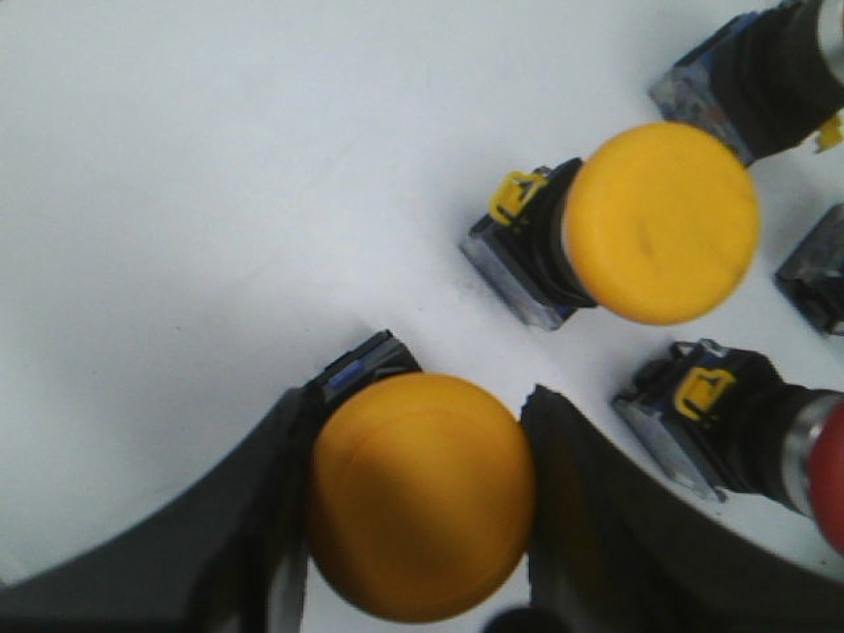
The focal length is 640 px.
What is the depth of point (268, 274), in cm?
17.6
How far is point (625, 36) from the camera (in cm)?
20.0
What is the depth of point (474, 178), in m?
0.189
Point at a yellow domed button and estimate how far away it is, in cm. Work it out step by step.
Position in the image: (661, 220)
Edge pixels: (591, 294), (731, 154)
Span in the image = √((731 - 591)² + (294 - 154)²) = 198 px
Real span ≈ 3.7 cm
Depth = focal length × real span / span in the image = 640 × 3.7 / 198 = 12.0 cm
